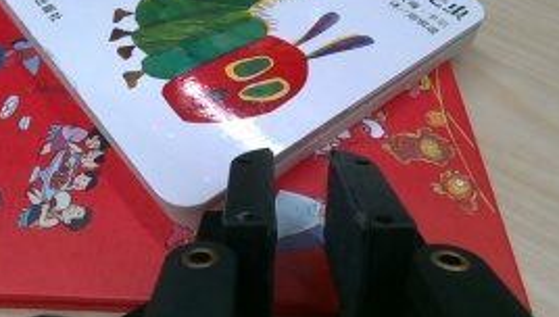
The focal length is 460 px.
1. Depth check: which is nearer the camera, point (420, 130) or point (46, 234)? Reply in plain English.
Point (46, 234) is nearer.
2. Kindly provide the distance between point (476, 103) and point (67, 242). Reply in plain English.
Around 137 millimeters.
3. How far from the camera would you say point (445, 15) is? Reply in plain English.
Somewhere near 151 millimeters.
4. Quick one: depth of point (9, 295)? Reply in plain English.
It's about 103 millimeters away.
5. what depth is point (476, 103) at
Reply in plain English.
Approximately 160 millimeters.
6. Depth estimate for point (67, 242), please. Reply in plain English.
I'd say 111 millimeters.
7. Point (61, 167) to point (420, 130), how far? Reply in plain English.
Looks like 104 millimeters.
